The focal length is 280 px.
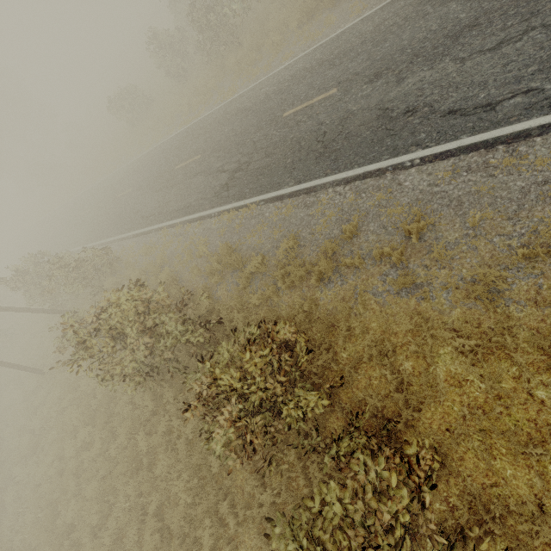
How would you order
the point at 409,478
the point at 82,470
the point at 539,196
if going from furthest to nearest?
the point at 82,470, the point at 539,196, the point at 409,478

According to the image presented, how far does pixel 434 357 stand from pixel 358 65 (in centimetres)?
929

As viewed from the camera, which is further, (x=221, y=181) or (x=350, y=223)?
(x=221, y=181)

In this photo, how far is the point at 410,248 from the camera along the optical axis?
605cm

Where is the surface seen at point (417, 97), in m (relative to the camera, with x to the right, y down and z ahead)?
(3.69, -4.63, 7.17)

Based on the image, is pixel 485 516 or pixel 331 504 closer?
pixel 331 504

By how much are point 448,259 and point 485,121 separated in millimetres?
3195

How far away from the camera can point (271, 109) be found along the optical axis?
11.4 meters

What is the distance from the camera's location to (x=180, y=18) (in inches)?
928

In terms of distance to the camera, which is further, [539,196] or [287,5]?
[287,5]

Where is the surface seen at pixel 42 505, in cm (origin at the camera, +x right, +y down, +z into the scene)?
(-866, 856, 1024)

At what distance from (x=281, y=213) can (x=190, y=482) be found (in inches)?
311

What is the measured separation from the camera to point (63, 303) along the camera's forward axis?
56.0 feet

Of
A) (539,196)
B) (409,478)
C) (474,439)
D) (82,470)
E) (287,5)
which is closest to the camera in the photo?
(409,478)

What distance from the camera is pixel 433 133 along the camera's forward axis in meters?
6.56

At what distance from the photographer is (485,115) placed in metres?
5.96

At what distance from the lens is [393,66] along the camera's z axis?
317 inches

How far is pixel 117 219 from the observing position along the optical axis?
17891 millimetres

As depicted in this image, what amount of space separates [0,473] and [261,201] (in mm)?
18106

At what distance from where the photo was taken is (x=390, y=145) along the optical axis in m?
7.18

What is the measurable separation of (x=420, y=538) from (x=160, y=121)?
2619 centimetres

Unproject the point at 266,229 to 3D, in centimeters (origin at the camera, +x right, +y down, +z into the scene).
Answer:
(-30, -153, 915)
